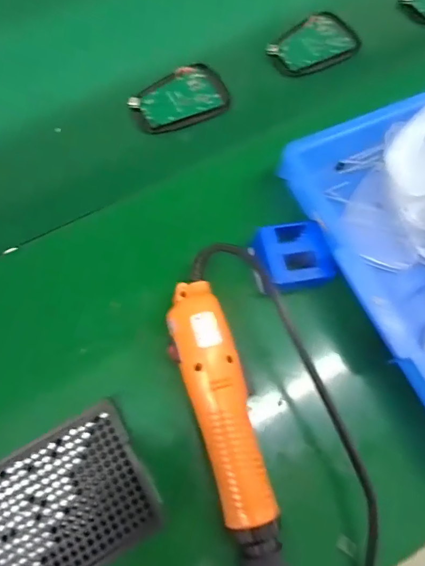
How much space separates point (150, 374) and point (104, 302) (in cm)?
10.2

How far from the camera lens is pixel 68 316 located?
44.1 cm

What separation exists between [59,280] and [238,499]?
0.856 ft

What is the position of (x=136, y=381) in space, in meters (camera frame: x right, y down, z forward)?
(-0.090, 0.112, 0.497)

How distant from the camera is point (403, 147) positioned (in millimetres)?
374

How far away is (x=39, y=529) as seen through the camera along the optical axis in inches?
11.36

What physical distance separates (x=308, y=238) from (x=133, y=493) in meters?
0.226

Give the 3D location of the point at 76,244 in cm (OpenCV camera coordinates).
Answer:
(-14.4, -4.1, 43.6)

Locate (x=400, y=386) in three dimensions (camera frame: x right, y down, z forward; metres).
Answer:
(0.145, 0.079, 0.356)

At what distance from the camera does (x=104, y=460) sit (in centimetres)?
30.2

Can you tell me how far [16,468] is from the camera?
0.978 ft

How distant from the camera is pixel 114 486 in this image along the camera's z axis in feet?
0.977

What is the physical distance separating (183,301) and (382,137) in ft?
0.752

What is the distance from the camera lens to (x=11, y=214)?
48.6cm

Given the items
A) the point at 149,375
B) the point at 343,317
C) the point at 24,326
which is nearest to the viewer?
the point at 343,317

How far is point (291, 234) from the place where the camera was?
0.346m

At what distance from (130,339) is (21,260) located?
0.527 ft

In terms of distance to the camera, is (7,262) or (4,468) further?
(7,262)

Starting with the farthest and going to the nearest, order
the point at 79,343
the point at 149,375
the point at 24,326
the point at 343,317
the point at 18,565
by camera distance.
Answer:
the point at 149,375, the point at 79,343, the point at 24,326, the point at 343,317, the point at 18,565

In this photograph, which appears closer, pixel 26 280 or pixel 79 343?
pixel 26 280

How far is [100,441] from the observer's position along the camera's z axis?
1.005 feet

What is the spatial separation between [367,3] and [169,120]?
0.316 meters

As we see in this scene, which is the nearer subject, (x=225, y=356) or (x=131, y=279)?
(x=225, y=356)
